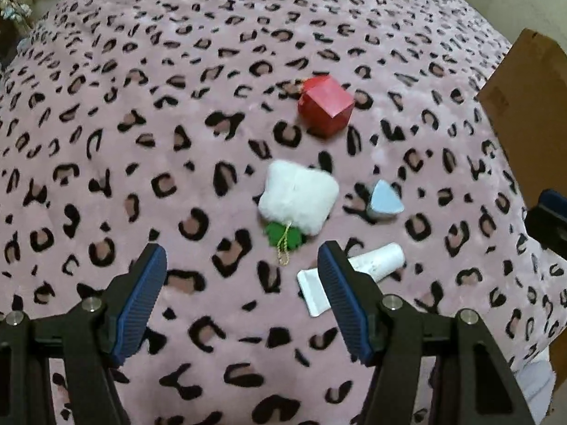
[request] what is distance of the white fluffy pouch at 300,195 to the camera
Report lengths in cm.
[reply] Approximately 26.2 centimeters
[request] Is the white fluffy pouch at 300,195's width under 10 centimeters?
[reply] Yes
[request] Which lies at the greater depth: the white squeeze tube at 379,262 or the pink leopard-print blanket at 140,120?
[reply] The pink leopard-print blanket
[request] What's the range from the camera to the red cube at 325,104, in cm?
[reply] Approximately 29.0 centimeters
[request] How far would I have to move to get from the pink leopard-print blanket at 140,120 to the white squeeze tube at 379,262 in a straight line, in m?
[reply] Approximately 0.317 meters
